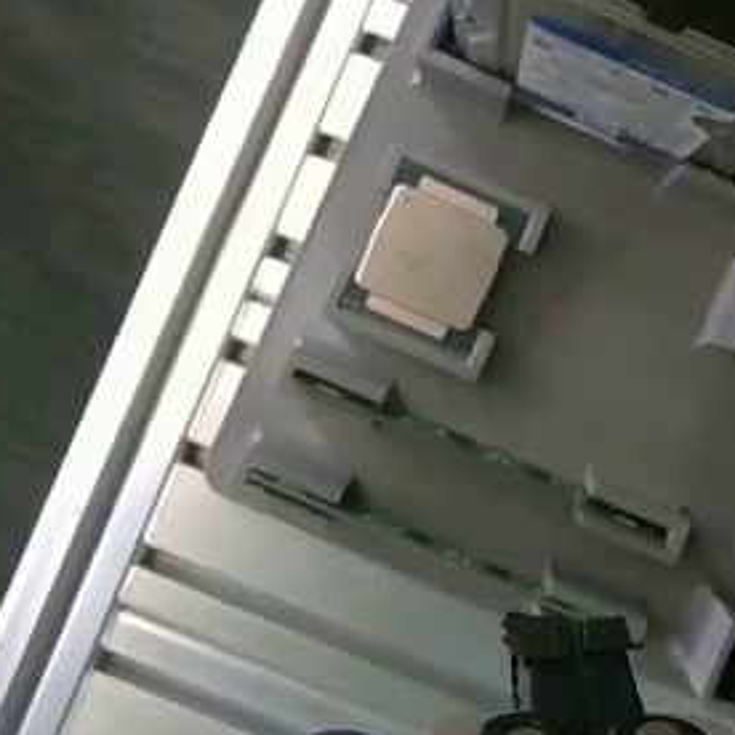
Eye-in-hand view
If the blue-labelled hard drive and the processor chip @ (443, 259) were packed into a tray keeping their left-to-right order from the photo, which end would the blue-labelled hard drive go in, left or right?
Right
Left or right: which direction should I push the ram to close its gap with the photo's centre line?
Left
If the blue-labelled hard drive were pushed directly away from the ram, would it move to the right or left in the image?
Right
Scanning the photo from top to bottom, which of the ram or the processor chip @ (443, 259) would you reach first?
The processor chip
